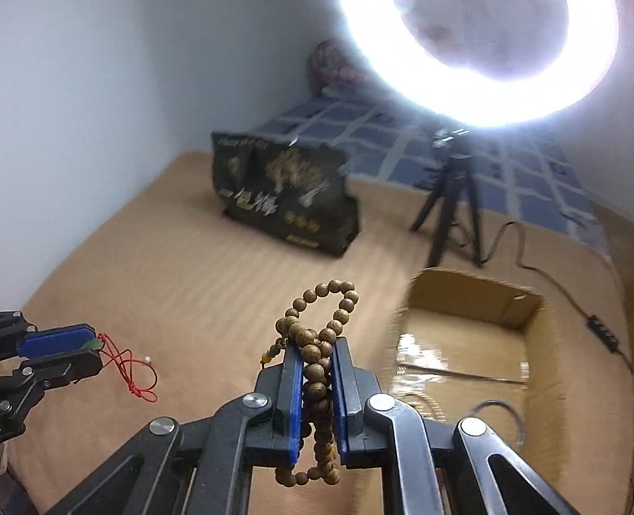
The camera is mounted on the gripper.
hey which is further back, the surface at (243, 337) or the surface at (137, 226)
surface at (137, 226)
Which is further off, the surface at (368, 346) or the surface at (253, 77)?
surface at (253, 77)
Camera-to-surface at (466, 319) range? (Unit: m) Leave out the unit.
0.322
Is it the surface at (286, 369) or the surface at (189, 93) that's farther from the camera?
surface at (189, 93)
